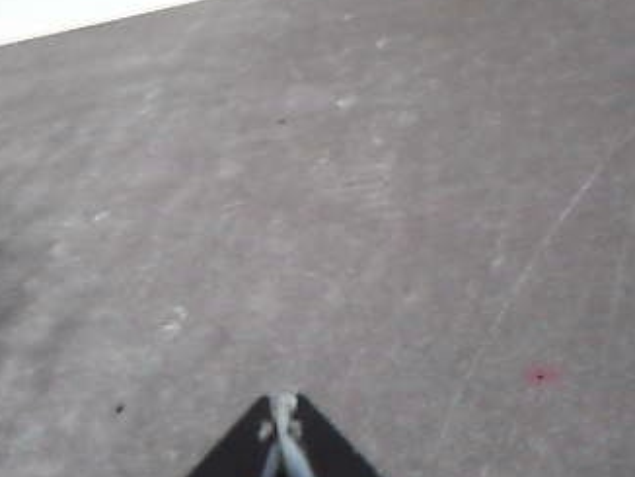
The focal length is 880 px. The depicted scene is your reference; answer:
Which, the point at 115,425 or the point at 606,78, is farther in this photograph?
the point at 606,78

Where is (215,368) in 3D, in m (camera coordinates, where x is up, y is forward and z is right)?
(-0.051, 0.342, -0.040)

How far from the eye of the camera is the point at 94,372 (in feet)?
1.18

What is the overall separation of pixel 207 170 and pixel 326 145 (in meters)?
0.07

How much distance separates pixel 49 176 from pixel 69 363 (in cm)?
20.2

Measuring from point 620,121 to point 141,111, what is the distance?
315 millimetres

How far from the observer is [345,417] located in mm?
303

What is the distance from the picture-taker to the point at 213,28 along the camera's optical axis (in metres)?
0.70

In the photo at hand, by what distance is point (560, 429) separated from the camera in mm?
276

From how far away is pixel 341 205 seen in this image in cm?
42.1

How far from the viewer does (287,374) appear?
12.96 inches

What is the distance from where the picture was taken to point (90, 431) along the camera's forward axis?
0.33 meters

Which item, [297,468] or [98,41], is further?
[98,41]

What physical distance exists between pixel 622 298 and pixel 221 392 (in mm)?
150

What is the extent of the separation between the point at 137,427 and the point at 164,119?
285 millimetres

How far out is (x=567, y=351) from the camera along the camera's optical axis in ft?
0.99

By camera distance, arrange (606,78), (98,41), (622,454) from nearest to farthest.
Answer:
(622,454) → (606,78) → (98,41)

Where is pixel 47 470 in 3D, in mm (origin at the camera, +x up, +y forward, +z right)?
(-85, 319, -99)

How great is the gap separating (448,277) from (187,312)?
0.11 m

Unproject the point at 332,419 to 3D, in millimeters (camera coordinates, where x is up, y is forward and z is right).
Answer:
(-63, 304, 5)

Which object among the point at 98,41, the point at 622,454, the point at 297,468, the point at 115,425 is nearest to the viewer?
the point at 297,468

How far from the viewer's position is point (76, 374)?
1.190ft

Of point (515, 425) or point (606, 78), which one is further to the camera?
point (606, 78)
